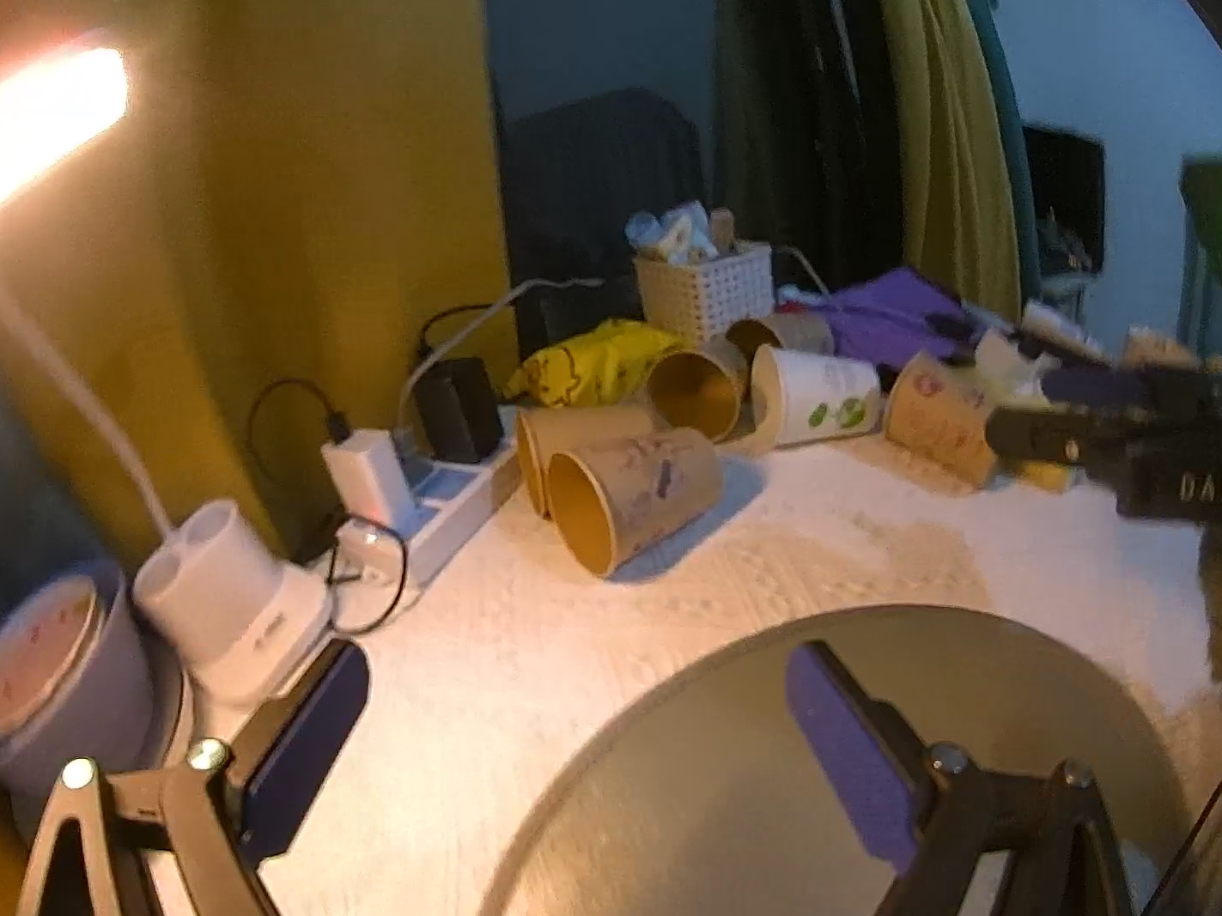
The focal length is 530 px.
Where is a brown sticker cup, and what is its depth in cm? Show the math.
Position in the image: (697, 385)
Edge pixels: (654, 366), (743, 398)
Apparent size = √((743 − 654)² + (398 − 366)²) = 95 px
Real size ≈ 6.8 cm
Depth = focal length × real size / apparent size = 530 × 6.8 / 95 = 37.9 cm
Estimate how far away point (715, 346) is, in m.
0.37
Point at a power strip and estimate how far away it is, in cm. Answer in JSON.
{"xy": [454, 498], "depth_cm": 33.1}
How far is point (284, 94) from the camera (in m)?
0.20
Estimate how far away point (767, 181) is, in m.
0.93
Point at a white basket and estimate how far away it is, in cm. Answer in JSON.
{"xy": [697, 300], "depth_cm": 39.9}
